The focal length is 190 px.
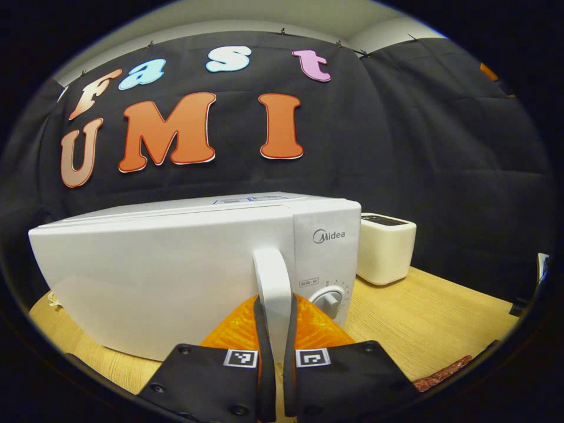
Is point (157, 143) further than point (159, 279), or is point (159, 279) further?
point (157, 143)

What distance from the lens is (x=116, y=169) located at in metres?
0.475

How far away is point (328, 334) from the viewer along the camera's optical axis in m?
0.084

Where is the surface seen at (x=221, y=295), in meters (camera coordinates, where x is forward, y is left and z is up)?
(0.134, 0.049, -0.078)

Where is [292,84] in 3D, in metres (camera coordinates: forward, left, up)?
(0.619, -0.053, 0.600)

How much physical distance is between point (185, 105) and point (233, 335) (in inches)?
28.81

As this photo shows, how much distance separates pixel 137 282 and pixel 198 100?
2.230 feet

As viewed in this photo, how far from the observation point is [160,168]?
52.6 cm

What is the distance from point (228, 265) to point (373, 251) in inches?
13.43

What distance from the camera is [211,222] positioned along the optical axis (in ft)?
0.421

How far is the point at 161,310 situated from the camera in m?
0.120

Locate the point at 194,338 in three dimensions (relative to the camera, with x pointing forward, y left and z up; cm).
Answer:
(13.0, 8.4, -14.1)

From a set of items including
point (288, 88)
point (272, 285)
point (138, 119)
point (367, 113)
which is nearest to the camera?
point (272, 285)

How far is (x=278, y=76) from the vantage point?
59.5 cm

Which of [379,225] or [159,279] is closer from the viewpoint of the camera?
[159,279]

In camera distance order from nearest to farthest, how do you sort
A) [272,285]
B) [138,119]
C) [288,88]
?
[272,285] < [138,119] < [288,88]

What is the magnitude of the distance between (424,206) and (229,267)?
0.858m

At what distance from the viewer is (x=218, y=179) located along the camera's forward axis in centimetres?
59.0

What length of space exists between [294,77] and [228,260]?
0.853 meters

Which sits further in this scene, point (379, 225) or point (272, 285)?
point (379, 225)

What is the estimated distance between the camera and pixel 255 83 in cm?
57.0

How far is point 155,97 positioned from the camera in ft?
1.531

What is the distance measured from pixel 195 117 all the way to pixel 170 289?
63.1 cm
